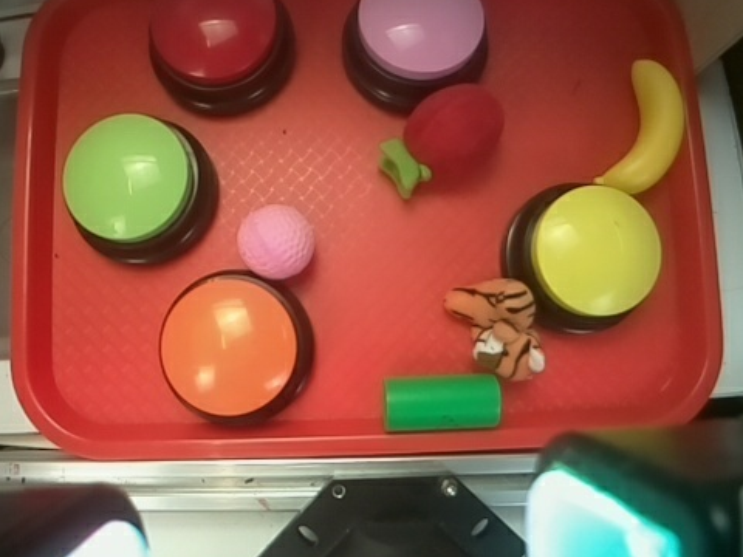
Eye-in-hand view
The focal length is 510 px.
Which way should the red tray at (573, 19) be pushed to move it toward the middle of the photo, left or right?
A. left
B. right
A.

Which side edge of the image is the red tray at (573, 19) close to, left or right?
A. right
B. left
A.

